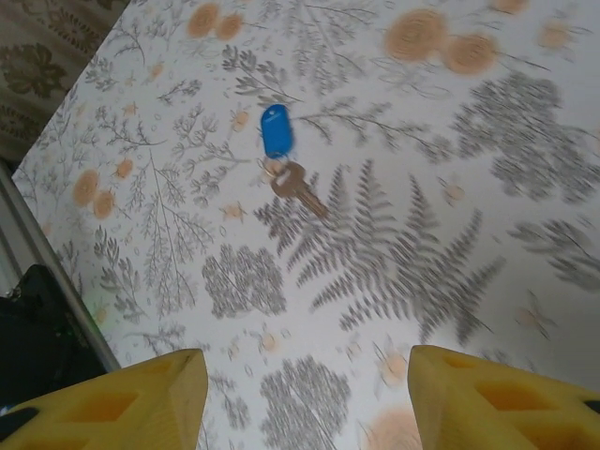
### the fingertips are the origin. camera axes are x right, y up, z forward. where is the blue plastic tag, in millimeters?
(-21, 108, 179)

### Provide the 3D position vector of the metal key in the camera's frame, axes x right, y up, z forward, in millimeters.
(-10, 29, 257)

